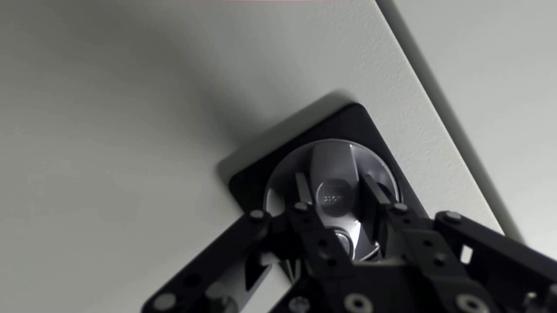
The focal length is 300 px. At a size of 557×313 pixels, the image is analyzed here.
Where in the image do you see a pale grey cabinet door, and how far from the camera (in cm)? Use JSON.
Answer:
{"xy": [109, 174], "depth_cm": 16.7}

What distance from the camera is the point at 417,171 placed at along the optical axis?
166 mm

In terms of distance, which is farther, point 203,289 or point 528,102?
point 528,102

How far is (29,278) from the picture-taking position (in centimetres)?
17.7

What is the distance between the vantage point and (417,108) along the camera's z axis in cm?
16.1

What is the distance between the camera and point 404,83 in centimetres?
15.9

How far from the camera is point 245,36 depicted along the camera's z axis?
0.156 m

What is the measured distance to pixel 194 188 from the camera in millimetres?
169

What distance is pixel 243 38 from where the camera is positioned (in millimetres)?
156

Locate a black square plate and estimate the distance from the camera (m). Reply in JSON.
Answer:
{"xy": [348, 121], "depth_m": 0.159}

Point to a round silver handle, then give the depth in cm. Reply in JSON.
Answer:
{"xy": [334, 152], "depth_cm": 15.9}

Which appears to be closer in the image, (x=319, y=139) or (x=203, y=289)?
(x=203, y=289)

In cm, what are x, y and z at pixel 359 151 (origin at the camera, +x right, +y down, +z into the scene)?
(4.6, -0.2, 16.1)

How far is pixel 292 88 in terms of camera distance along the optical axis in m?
0.160

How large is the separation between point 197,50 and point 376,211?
0.121 metres

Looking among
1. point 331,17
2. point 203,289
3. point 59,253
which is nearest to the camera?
point 203,289

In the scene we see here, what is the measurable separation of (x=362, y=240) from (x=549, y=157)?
0.114 m

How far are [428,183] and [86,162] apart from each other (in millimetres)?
192

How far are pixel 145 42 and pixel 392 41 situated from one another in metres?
0.130

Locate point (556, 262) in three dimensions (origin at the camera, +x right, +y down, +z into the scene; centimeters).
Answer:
(8.8, 3.3, 9.3)
